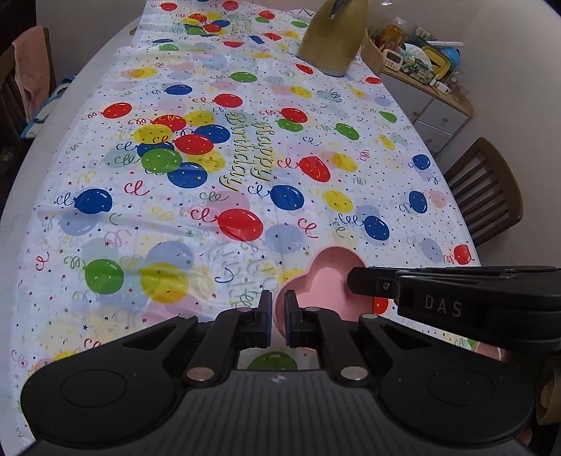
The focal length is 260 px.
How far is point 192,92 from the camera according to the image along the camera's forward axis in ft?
1.229

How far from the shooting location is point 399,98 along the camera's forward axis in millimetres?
770

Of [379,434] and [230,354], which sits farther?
[230,354]

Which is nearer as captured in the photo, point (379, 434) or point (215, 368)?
point (379, 434)

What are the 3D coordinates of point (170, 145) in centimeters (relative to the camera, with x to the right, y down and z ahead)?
(-14.0, -11.7, 31.2)

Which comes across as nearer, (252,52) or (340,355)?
(340,355)

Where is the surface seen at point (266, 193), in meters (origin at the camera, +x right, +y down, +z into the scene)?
(-0.013, -0.050, 0.320)

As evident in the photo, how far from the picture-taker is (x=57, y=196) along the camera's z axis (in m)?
0.232

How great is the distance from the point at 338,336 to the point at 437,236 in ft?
1.313

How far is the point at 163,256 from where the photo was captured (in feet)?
0.807

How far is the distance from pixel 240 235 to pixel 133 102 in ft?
0.935

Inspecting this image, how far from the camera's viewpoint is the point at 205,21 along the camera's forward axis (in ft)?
1.710

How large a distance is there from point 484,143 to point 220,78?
1.067 metres

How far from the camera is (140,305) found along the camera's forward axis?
0.216 m

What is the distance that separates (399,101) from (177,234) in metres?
0.893

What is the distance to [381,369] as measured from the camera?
0.068 m

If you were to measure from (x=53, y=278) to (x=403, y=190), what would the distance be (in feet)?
1.654

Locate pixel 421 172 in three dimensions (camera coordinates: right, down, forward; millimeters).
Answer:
(289, -123, 460)

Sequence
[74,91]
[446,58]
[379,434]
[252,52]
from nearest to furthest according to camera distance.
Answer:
[379,434] → [74,91] → [252,52] → [446,58]

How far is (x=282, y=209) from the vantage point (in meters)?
0.315

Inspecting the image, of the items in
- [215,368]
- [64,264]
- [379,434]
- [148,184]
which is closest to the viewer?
[379,434]

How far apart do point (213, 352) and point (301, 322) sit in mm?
44

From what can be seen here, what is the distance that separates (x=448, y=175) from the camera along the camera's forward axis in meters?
1.024
